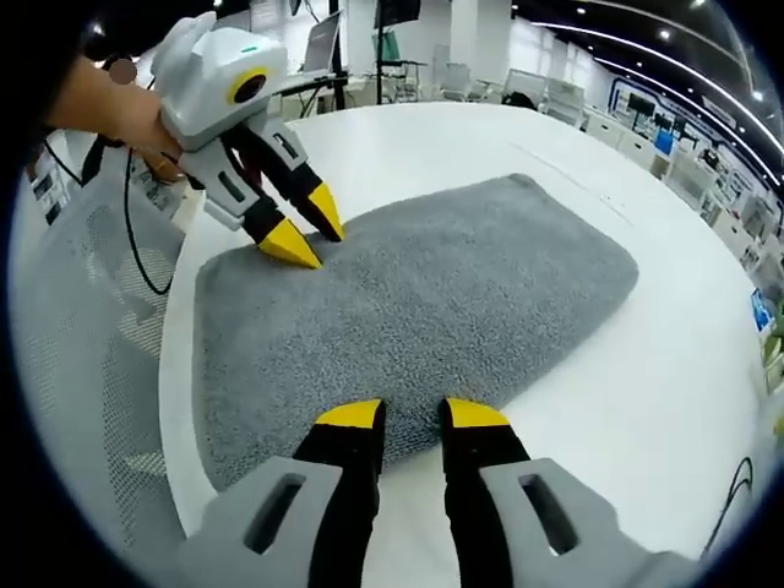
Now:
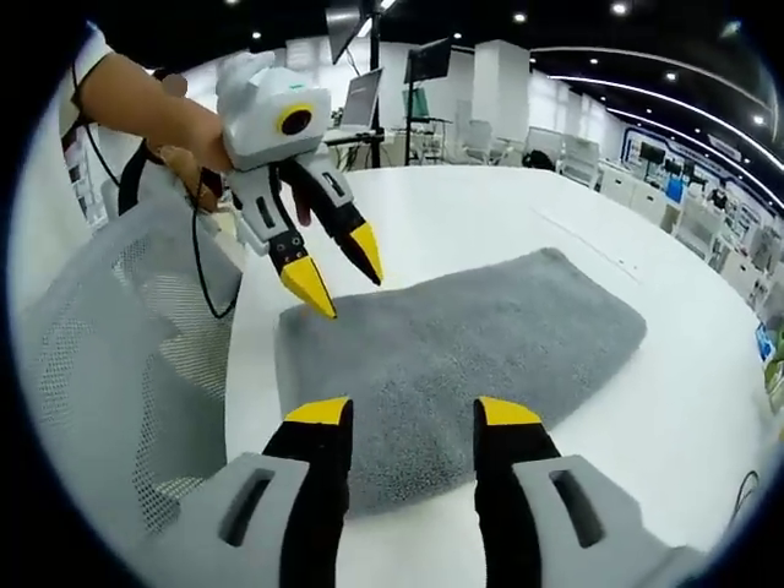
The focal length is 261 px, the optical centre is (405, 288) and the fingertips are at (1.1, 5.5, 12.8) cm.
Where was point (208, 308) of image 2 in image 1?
[147, 284]
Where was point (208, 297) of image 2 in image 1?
[145, 273]
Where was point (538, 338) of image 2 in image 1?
[496, 278]
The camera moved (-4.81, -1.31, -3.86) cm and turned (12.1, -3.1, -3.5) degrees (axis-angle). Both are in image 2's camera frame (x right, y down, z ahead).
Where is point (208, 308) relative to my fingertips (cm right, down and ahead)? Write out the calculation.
In image 1: (147, 284)
Lens distortion: too large to triangulate
Estimated depth ≈ 23.2 cm
Right of the camera ≈ -22.2 cm
Down from the camera ≈ 2.2 cm
Offset = (right, down, depth) − fingertips = (-22.2, 2.2, 23.2) − (1.1, 5.5, 12.8) = (-23.3, -3.3, 10.4) cm
If I closed now, would that point be between the fingertips? no
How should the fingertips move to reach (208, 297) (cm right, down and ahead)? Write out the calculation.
In image 1: (145, 273)
Lens distortion: too large to triangulate
Estimated depth ≈ 23.7 cm
Right of the camera ≈ -22.6 cm
Down from the camera ≈ 1.0 cm
Offset = (right, down, depth) − fingertips = (-22.6, 1.0, 23.7) − (1.1, 5.5, 12.8) = (-23.7, -4.5, 10.9) cm
If I closed now, would that point be between the fingertips? no
